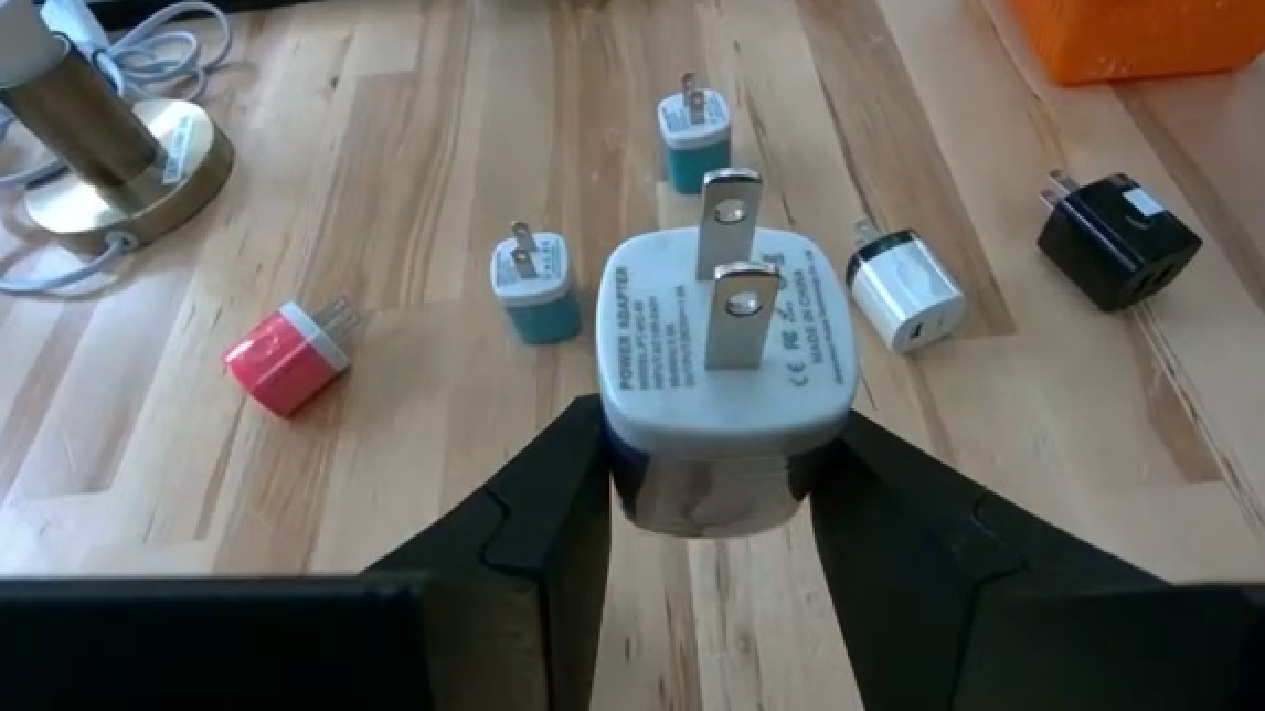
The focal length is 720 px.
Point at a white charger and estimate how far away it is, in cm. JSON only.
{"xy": [723, 387], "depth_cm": 7.6}
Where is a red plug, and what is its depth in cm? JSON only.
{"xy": [288, 358], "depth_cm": 27.1}
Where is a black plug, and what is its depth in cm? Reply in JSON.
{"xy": [1115, 239], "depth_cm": 25.1}
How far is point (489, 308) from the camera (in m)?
0.308
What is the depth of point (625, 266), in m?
0.086
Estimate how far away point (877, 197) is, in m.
0.317
